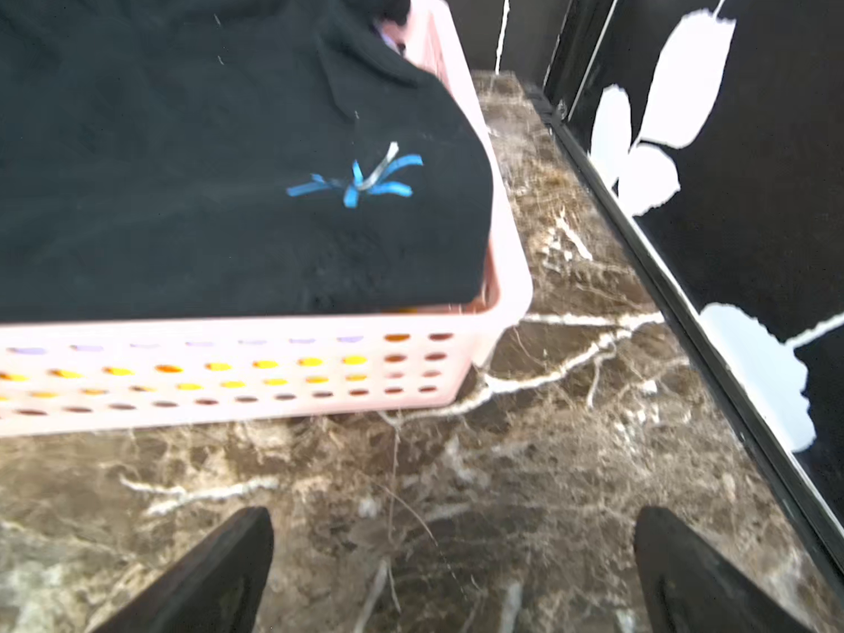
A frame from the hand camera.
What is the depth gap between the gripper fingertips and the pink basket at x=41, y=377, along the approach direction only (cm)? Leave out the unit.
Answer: 3.2
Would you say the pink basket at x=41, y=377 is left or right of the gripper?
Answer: left
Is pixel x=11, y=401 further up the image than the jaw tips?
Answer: yes
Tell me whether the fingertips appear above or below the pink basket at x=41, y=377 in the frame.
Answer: below
